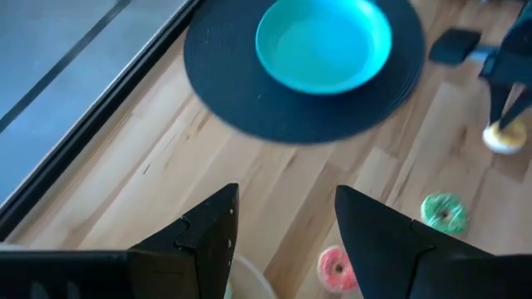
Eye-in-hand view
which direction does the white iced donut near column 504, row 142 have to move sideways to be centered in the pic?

Left

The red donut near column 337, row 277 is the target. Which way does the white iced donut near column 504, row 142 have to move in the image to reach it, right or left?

Left

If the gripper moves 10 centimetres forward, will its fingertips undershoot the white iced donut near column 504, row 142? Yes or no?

Yes

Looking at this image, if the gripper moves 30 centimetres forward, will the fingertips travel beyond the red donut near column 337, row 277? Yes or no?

Yes

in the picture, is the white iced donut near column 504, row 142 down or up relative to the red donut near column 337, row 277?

Up

